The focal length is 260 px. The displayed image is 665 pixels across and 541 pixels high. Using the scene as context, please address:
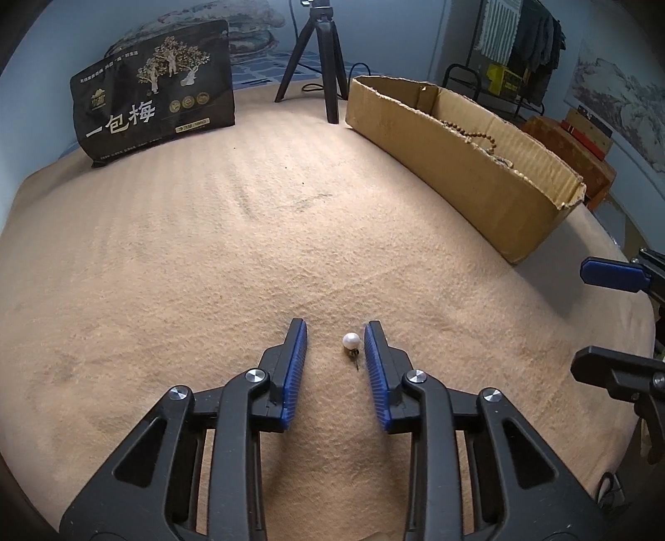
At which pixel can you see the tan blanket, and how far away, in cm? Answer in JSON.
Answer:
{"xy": [208, 258], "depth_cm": 14.9}

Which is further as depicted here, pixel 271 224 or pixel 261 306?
pixel 271 224

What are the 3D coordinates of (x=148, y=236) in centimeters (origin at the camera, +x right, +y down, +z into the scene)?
(-13.9, -1.9, 15.5)

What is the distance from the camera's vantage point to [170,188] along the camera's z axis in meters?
0.192

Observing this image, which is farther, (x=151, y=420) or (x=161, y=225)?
(x=161, y=225)

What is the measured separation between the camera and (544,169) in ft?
0.714

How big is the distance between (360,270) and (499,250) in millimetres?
117

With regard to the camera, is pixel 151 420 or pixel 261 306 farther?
pixel 261 306

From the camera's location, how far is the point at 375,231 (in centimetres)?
17.4

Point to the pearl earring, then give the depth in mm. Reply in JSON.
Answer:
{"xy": [351, 342], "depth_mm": 121}

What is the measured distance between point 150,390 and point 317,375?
90 millimetres

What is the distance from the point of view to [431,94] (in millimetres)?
303

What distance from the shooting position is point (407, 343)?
0.126 meters

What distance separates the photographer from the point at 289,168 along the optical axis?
0.706ft

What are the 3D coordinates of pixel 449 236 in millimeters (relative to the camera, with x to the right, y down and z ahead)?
(86, -19, 178)

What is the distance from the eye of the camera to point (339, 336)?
0.414 feet

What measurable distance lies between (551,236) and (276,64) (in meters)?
0.943

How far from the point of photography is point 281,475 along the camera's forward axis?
0.269ft

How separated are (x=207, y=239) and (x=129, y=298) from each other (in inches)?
2.69
